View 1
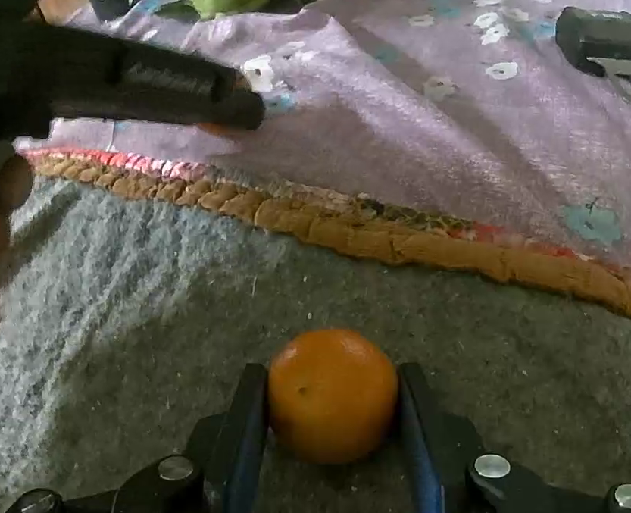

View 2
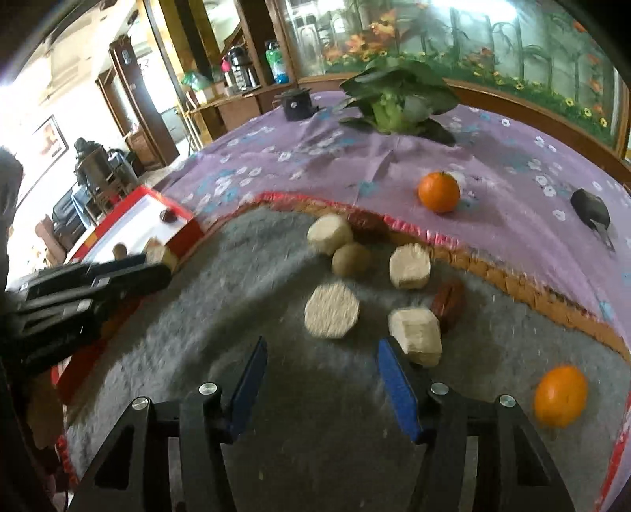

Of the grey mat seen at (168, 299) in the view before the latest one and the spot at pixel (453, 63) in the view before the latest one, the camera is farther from the spot at pixel (453, 63) in the view before the latest one.
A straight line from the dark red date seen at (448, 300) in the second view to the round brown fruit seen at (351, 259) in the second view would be 59 millimeters long.
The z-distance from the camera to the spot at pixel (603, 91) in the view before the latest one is 195 millimeters.
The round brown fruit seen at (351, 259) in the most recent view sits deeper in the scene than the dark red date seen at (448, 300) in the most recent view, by 24 millimeters.
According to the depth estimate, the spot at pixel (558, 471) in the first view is 97 millimeters from the camera.
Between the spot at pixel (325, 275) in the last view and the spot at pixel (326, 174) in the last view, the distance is 136 millimeters.
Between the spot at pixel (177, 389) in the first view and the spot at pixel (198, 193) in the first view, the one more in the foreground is the spot at pixel (177, 389) in the first view.
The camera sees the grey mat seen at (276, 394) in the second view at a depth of 118 millimeters.
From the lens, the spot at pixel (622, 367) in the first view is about 102 millimeters away.
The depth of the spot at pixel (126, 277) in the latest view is 106 millimeters.
